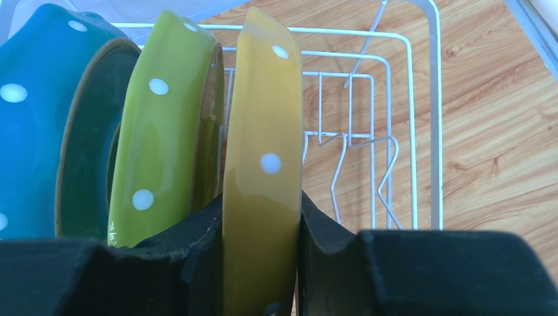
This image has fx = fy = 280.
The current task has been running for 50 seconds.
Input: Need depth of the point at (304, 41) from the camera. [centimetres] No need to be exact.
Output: Around 31 centimetres.
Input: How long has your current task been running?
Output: 50 seconds
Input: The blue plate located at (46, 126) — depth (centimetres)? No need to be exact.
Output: Depth: 11 centimetres.
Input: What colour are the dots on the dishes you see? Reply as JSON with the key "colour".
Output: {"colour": "white"}
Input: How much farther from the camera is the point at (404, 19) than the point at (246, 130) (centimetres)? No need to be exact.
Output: Close to 23 centimetres.
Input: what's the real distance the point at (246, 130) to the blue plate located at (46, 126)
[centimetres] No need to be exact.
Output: Roughly 8 centimetres.
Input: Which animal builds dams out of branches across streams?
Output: The beaver
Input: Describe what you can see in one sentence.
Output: Polka-dotted dishes in blue, green and yellow stand on edge in a white wire rack, with my dark gripper fingers around the yellow one.
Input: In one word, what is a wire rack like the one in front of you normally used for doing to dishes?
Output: Drying
